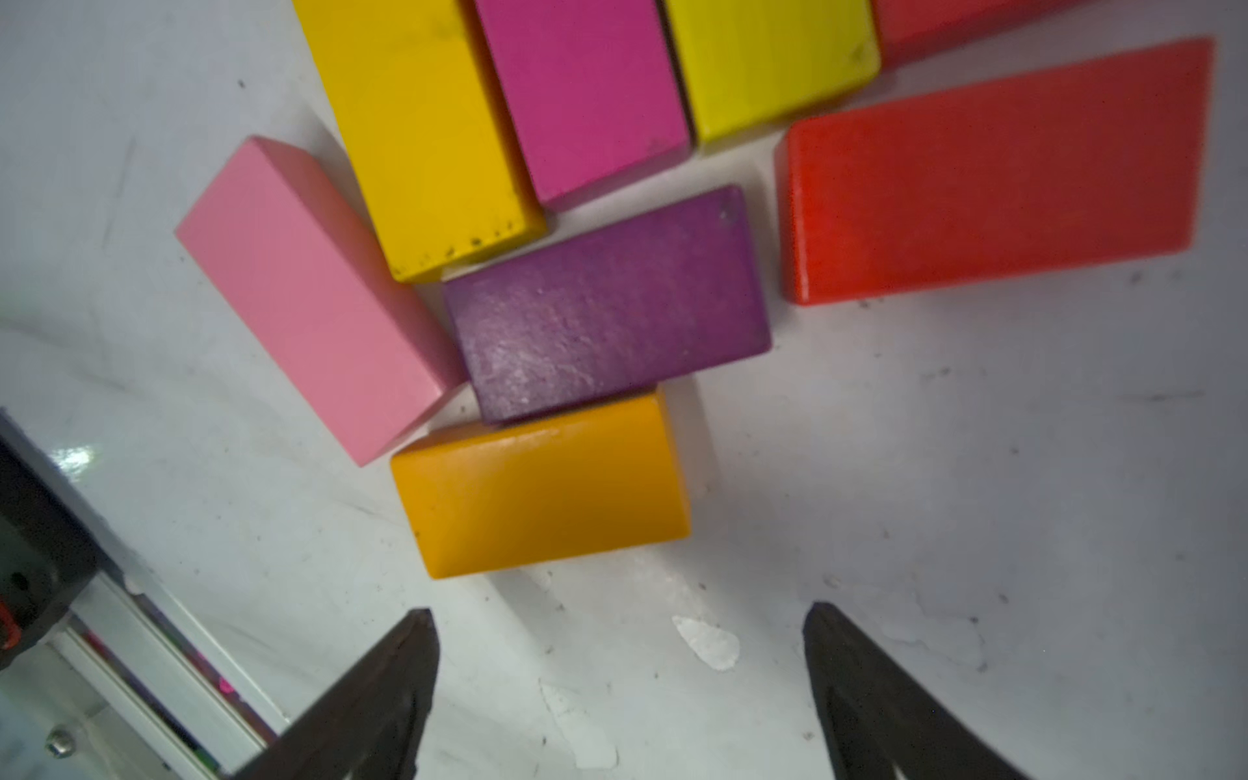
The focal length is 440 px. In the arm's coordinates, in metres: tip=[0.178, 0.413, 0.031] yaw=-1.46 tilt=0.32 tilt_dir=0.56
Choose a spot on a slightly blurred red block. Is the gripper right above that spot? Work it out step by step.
Slightly blurred red block: at (993, 168)
Going straight down, the gripper lands at: (627, 586)
Gap right in the picture ≈ 0.059 m
Gap up in the picture ≈ 0.085 m
Picture right, in the arm's axes = (cos(yaw), sin(yaw)) = (cos(-1.46), sin(-1.46)) = (0.111, -0.994)
Picture up, in the arm's axes = (-sin(yaw), cos(yaw)) = (0.994, 0.111)
Move = gap right * picture right + gap up * picture up = 0.059 * (0.111, -0.994) + 0.085 * (0.994, 0.111) = (0.091, -0.049) m
New position = tip + move = (0.178, 0.413) + (0.091, -0.049) = (0.269, 0.364) m
Distance to move = sqrt(0.091^2 + (-0.049)^2) = 0.103 m
Lined up (within 0.02 m)? 0.103 >= 0.02, so no
